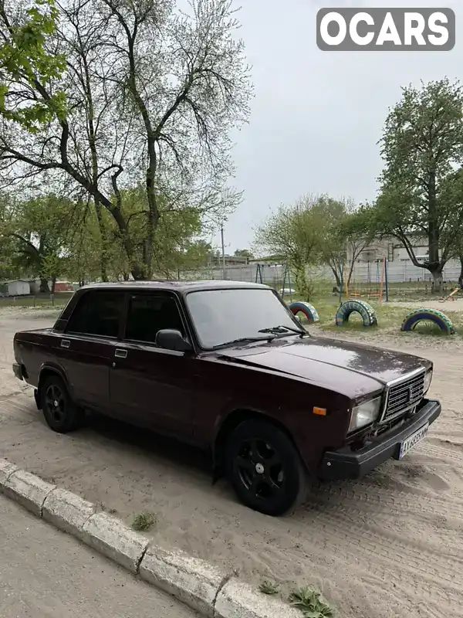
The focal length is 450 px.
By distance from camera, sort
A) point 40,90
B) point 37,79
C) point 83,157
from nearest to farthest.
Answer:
point 37,79 < point 40,90 < point 83,157

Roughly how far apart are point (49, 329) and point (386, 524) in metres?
4.34

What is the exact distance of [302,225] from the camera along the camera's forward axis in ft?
76.8

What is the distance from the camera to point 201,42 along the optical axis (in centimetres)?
1814

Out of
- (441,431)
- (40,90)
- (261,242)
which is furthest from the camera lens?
(261,242)

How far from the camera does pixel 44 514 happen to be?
3434mm

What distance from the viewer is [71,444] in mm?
4746

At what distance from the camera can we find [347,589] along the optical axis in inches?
99.0

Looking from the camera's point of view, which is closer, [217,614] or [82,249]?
[217,614]

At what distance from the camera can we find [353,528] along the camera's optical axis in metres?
3.14

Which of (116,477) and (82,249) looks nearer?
(116,477)

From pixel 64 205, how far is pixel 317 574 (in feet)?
60.4

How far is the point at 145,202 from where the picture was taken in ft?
64.0

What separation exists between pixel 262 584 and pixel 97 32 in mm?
20144

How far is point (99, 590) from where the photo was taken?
2629mm

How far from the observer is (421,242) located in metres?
36.8

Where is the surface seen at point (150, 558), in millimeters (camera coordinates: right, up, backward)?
(-506, -1552, -2777)

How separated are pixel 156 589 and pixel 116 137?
57.5 ft

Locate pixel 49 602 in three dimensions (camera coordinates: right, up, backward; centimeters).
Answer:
(-103, -167, -254)

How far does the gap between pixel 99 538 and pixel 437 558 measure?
7.18 feet

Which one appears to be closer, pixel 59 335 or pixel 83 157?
pixel 59 335

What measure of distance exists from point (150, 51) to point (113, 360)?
1786 cm

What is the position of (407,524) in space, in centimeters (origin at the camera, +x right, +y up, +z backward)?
(124, -153, -316)
